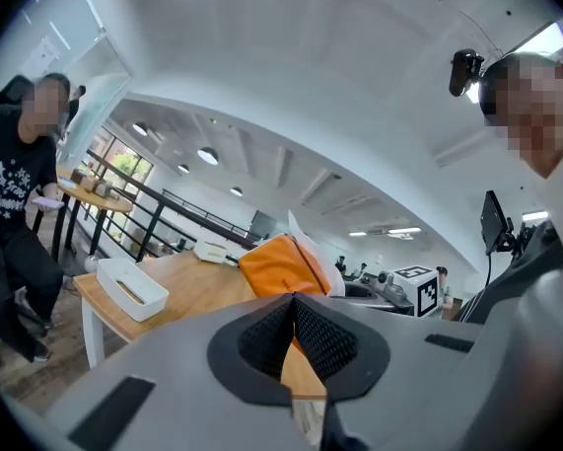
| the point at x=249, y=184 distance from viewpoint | 23.5 feet. |
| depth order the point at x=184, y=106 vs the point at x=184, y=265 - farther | The point at x=184, y=106. |
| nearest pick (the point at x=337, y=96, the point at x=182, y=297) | The point at x=182, y=297. |
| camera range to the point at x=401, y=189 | 5.8 feet. |
